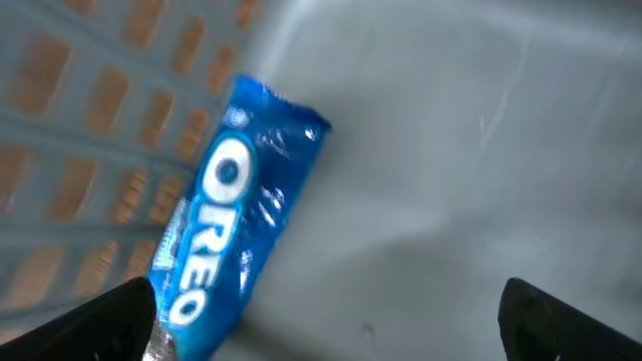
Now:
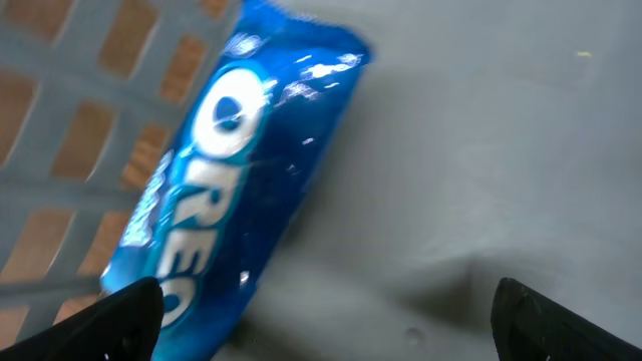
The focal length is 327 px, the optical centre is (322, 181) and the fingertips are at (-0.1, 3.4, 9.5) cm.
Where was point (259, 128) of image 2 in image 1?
[251, 181]
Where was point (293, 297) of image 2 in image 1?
[278, 303]
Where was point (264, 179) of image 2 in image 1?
[255, 217]
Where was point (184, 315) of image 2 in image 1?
[200, 317]
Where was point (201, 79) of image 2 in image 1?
[205, 141]
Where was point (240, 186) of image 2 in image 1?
[237, 222]
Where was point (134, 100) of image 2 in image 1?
[158, 163]
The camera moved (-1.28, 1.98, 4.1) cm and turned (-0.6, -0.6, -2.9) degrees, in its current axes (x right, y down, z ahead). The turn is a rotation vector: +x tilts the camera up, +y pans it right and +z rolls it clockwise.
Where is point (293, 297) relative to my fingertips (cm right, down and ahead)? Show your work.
In image 1: (278, 303)
Lens distortion: small
Without the rotation = (278, 303) rotated by (0.6, 0.6, 2.9) degrees = (276, 297)
Parallax in x = 276 − 293 = -17 px
Pixels from centre = 276 − 322 = -46 px
Depth = (focal length × move right − pixels from centre × move ahead) ÷ parallax = (327 × (-1.28) − (-46) × 4.1) ÷ (-17) = (-418.56 − (-188.6)) ÷ (-17) = -229.96 ÷ (-17) = 13.5 cm
Right of the camera = (x − centre x) × depth ÷ focal length = (293 − 322) × 13.5 ÷ 327 = -1.2 cm
Down from the camera = (y − centre y) × depth ÷ focal length = (297 − 181) × 13.5 ÷ 327 = 4.8 cm
Offset = (right, down, depth) − fingertips = (-1.2, 4.8, 13.5) − (-0.1, 3.4, 9.5) = (-1.1, 1.4, 4.0) cm
If I closed now, would that point be between the fingertips? no
